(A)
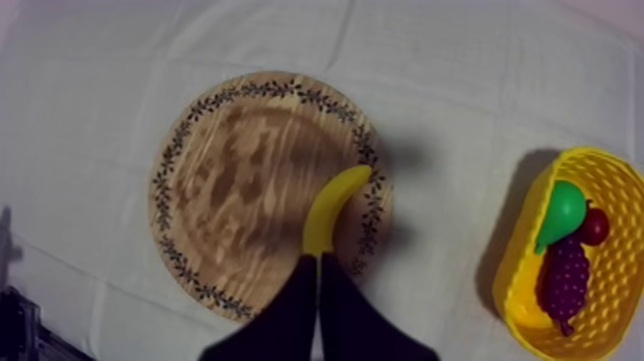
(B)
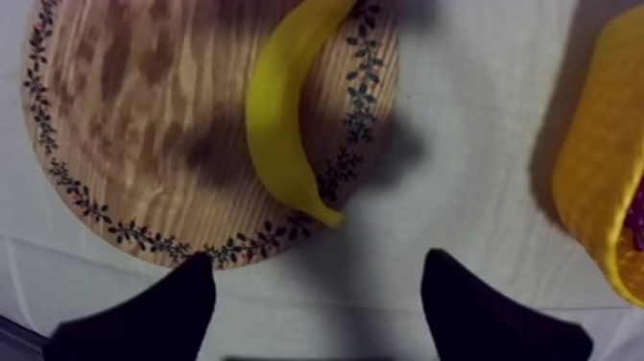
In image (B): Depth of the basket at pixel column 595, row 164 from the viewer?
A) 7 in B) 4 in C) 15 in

A

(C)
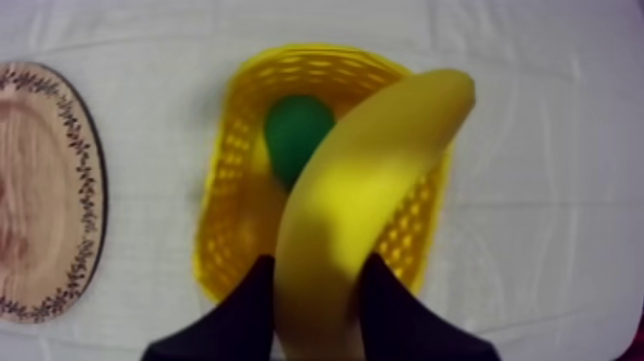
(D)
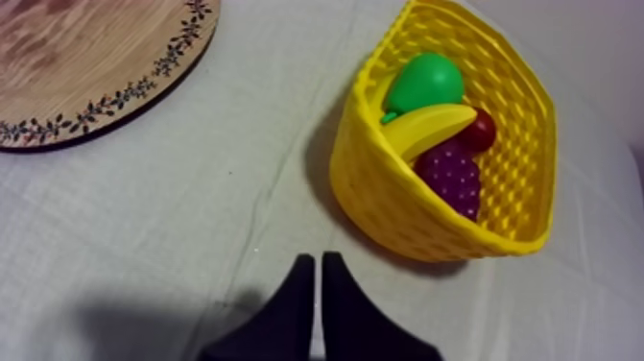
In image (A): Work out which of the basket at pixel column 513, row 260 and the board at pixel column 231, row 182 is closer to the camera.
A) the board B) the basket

B

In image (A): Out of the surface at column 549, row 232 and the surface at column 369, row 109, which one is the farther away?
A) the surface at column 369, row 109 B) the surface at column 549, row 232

A

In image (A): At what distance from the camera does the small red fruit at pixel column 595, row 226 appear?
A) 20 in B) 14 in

B

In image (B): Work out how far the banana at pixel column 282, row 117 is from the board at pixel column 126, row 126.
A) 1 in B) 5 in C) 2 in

B

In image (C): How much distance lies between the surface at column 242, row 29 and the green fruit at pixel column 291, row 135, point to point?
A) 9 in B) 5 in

B

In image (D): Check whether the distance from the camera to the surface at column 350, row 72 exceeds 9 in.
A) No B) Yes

B

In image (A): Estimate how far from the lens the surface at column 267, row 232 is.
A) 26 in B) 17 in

B

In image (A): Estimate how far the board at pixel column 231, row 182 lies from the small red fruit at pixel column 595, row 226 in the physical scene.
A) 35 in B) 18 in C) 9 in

B

